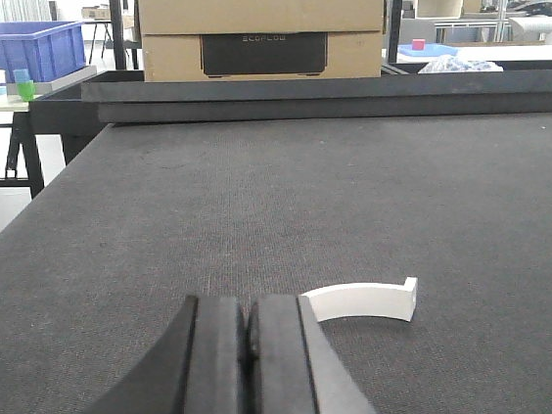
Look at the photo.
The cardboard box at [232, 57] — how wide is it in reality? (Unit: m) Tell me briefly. Width-wise, the cardboard box at [232, 57] comes in at 0.085 metres.
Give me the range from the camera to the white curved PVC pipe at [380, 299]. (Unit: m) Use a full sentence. Along the camera's viewing axis, the white curved PVC pipe at [380, 299] is 0.366 metres out.
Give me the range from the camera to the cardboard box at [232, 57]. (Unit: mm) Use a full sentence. The range from the camera to the cardboard box at [232, 57] is 931 millimetres.
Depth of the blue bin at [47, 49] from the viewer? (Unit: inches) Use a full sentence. The z-distance from the camera to the blue bin at [47, 49] is 59.8 inches.
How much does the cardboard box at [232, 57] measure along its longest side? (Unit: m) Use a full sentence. The physical length of the cardboard box at [232, 57] comes to roughly 0.466 metres.
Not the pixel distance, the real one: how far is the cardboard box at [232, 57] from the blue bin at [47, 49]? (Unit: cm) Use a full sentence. The segment joining the cardboard box at [232, 57] and the blue bin at [47, 49] has a length of 84.9 centimetres.
